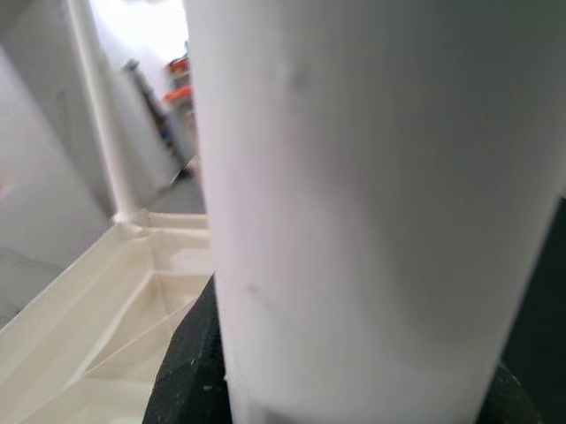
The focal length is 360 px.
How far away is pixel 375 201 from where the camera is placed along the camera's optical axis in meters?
0.048

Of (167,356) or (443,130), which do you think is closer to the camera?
(443,130)

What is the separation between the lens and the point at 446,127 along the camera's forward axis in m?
0.043

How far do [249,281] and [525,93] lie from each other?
0.047m

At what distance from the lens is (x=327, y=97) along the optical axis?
0.044m

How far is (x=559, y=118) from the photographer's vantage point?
4.6 centimetres

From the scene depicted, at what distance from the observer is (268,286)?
58mm

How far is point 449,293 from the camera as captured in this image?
0.177ft

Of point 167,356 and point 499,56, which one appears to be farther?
point 167,356

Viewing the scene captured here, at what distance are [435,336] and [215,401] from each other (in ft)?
0.126

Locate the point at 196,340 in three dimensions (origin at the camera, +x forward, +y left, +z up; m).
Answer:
(0.067, 0.016, -0.025)

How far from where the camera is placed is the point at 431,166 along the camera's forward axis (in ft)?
0.148

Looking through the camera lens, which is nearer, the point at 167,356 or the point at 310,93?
the point at 310,93

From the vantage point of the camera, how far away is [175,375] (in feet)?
0.203

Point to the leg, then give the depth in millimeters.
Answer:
(371, 203), 48 millimeters

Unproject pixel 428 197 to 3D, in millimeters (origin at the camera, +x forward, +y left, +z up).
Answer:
(47, -19, 2)

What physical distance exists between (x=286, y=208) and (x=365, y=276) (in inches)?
0.61

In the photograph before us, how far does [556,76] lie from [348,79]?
0.025m
